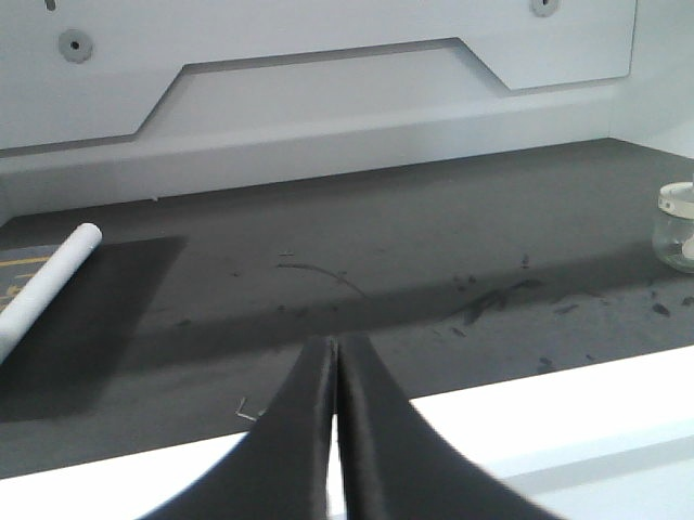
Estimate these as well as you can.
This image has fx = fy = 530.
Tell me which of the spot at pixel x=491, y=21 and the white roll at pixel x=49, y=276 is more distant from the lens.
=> The spot at pixel x=491, y=21
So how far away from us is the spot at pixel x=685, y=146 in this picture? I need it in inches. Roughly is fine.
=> 39 in
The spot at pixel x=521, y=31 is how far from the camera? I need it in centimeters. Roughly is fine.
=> 101 cm
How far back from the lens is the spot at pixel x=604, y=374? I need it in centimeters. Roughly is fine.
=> 40 cm
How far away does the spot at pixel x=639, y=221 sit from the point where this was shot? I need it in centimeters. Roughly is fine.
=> 71 cm
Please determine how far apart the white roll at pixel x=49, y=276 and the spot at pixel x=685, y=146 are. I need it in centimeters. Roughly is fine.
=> 105 cm
